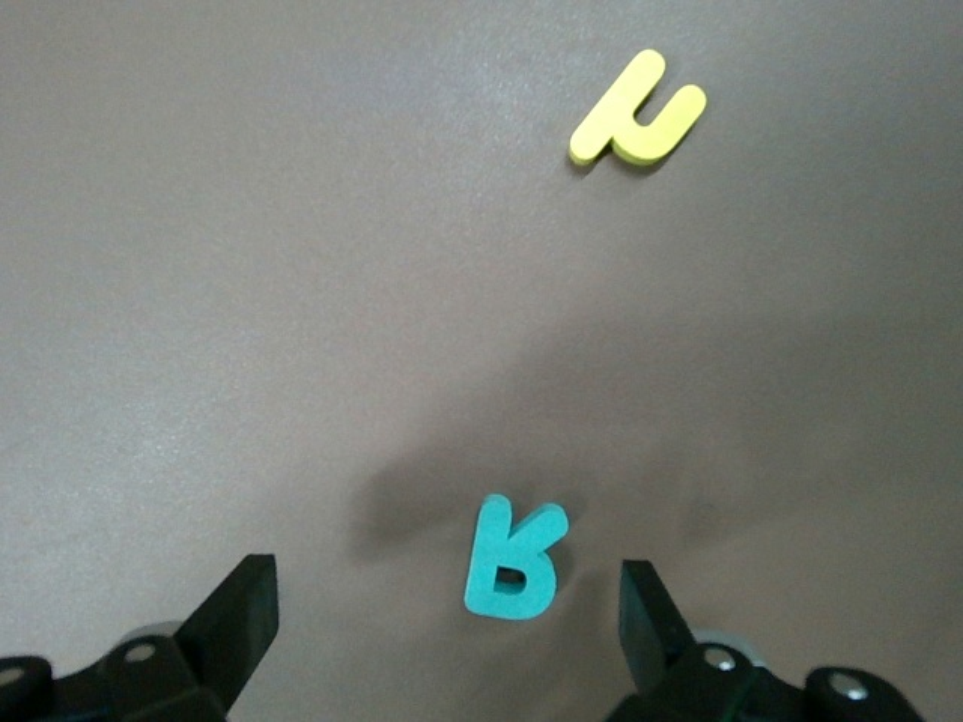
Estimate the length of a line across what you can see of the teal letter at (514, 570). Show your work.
Physical size ≈ 2.9 cm
Endpoints: (506, 618), (523, 520)
Size in pixels = √((523 − 506)² + (618 − 520)²) = 99 px
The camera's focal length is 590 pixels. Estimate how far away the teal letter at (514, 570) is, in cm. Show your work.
Distance from the camera = focal length × physical size ÷ size in pixels = 590 × 2.9 ÷ 99 = 17.3 cm
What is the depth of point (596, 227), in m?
0.164
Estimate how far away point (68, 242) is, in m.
0.165
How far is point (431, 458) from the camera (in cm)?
16.9
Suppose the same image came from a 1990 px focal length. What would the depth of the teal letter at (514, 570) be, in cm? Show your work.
Distance from the camera = focal length × physical size ÷ size in pixels = 1990 × 2.9 ÷ 99 = 58.3 cm
